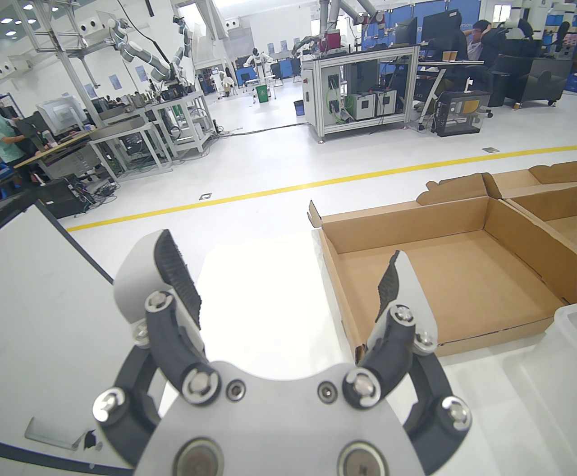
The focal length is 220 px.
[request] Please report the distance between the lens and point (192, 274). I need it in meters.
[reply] ~1.45 m
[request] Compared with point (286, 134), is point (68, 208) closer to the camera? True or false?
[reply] true
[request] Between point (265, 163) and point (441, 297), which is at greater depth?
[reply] point (265, 163)
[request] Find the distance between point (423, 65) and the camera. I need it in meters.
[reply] ~2.34 m
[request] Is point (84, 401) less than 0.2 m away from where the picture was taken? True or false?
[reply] false
